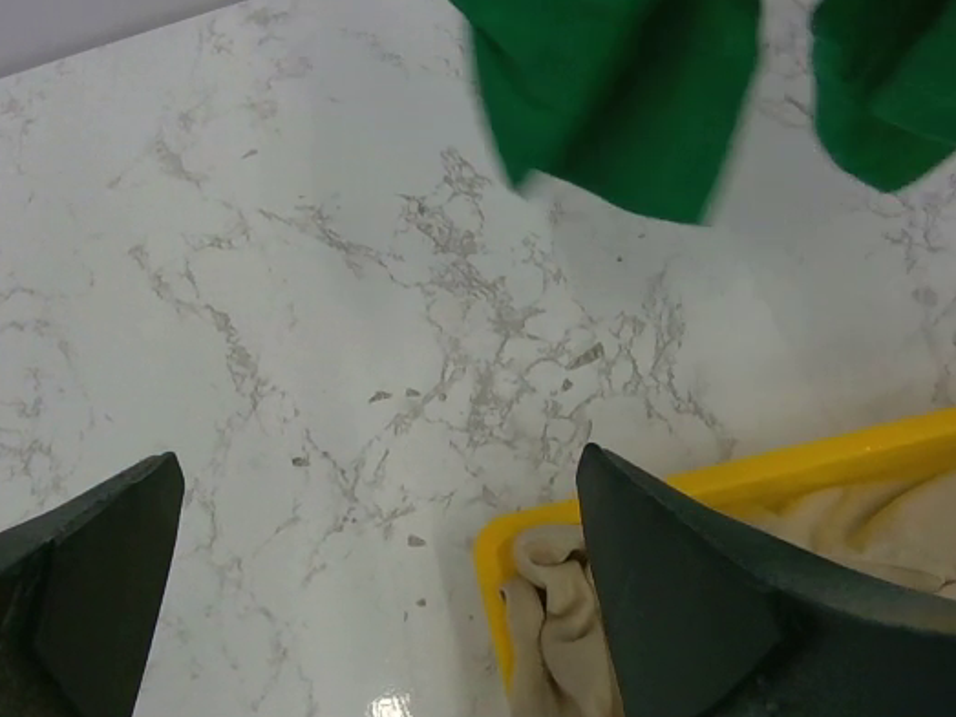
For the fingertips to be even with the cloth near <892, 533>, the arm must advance 7.2 cm.
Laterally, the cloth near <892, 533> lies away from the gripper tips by 23.4 cm to the right.
